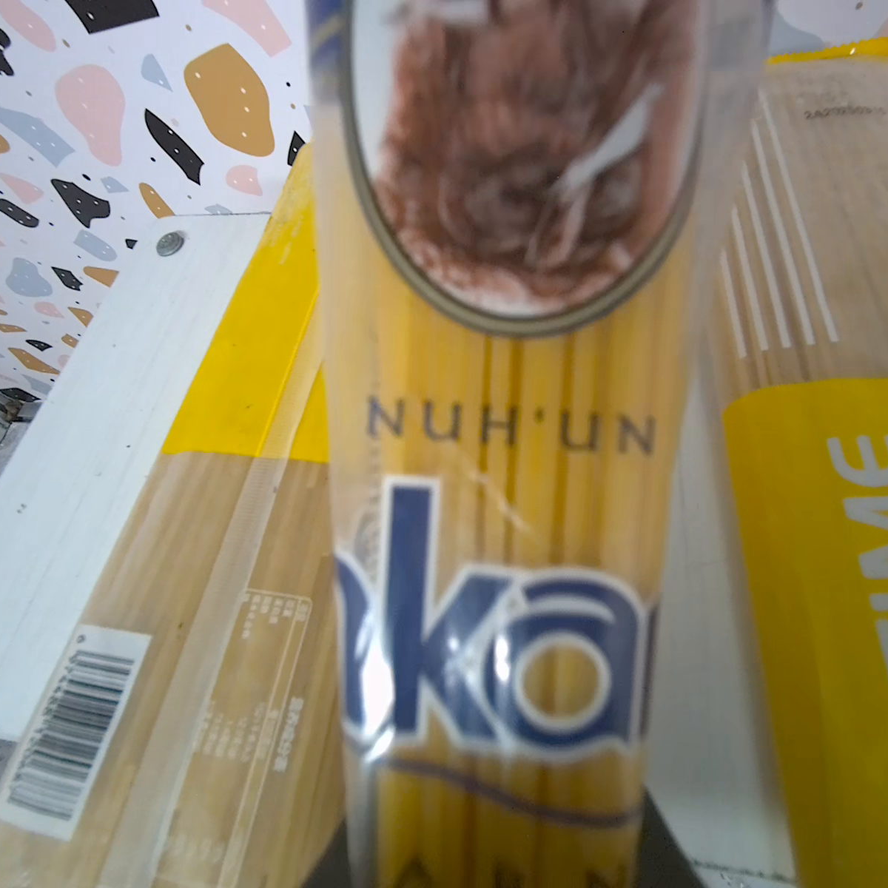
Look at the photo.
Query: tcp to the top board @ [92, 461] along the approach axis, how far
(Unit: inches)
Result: 3.7 inches
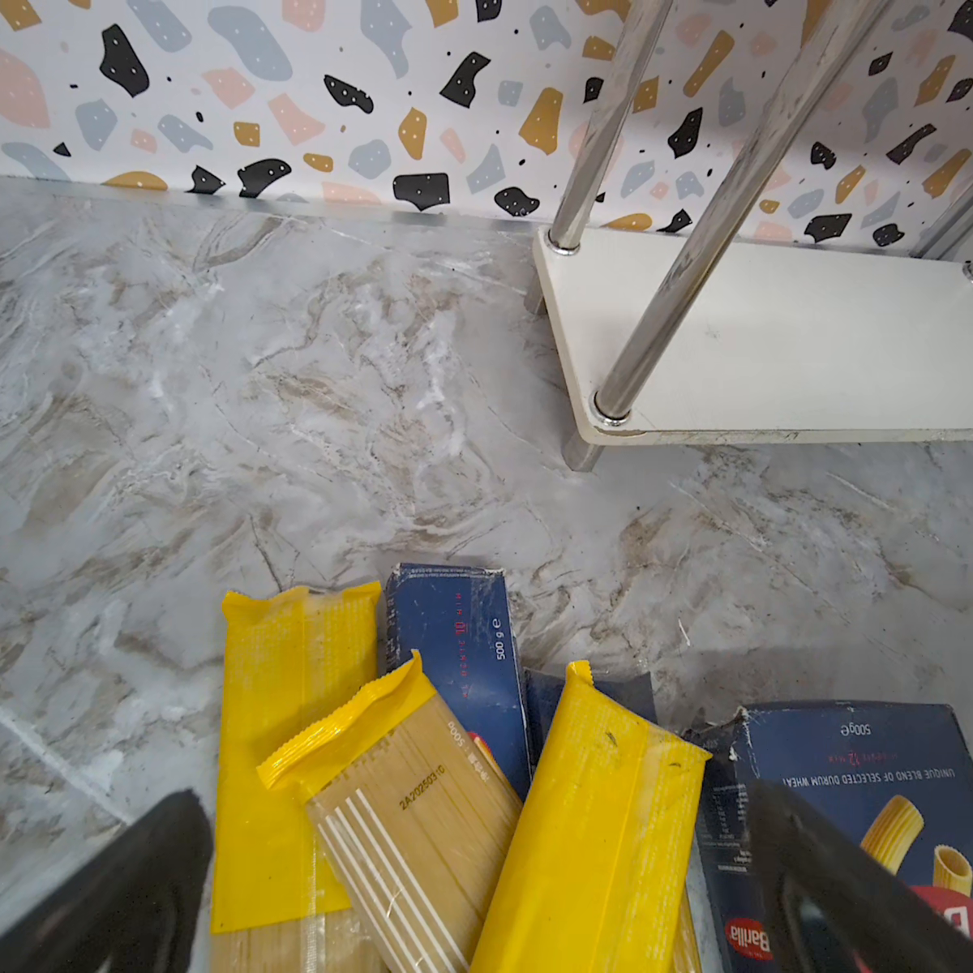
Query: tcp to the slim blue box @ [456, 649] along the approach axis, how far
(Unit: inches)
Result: 7.2 inches
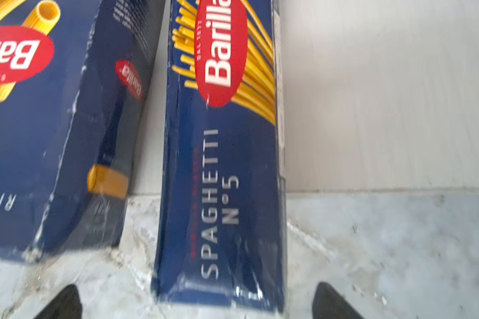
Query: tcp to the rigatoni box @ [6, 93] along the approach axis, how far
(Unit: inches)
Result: 3.6 inches
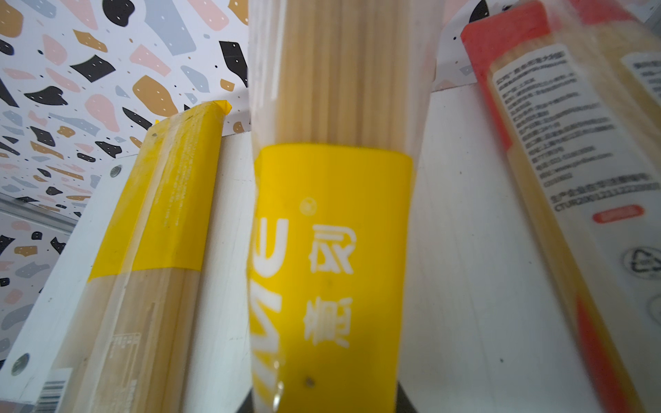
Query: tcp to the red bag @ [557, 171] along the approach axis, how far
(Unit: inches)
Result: 1.6 inches
